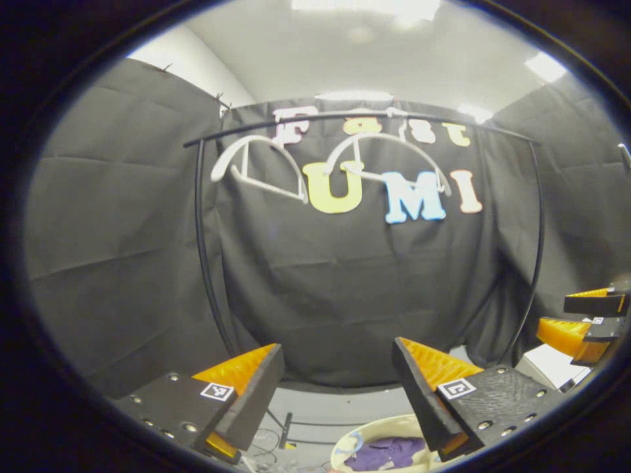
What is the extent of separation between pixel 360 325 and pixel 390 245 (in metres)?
0.498

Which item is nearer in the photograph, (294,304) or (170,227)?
(170,227)

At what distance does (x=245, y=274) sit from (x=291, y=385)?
0.971m

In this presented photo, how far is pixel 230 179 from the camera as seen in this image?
3.389ft

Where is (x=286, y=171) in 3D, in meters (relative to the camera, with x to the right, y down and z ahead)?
(-0.152, -0.382, 1.041)

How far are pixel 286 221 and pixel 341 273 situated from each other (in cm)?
39.4

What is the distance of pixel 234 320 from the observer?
1.041m

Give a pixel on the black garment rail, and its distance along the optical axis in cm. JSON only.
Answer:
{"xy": [322, 117], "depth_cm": 34.5}

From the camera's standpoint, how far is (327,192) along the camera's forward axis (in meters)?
1.015

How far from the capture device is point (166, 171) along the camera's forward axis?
2.497 feet

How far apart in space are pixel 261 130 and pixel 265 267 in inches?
35.37

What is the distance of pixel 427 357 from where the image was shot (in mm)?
109

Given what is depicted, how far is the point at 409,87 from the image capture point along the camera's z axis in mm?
1865

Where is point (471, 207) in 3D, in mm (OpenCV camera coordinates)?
(851, -183, 913)

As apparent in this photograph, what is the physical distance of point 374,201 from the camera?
97.5cm

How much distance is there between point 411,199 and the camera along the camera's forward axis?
3.151ft
